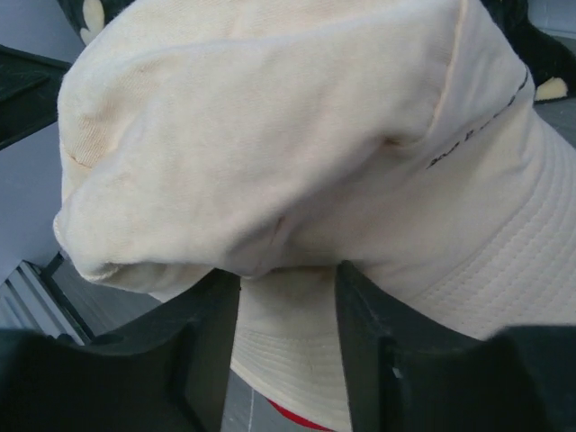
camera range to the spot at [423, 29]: 8.9 cm.
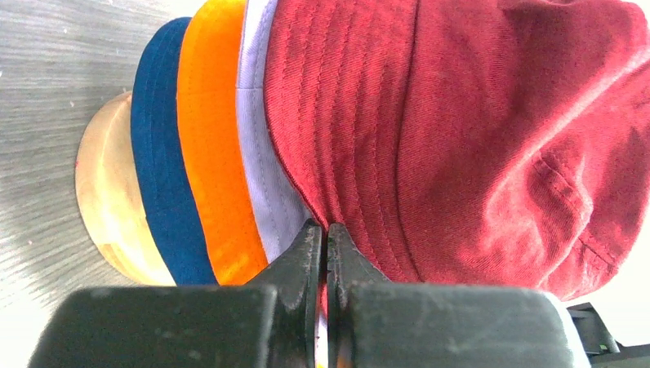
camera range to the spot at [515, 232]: 14.3 cm.
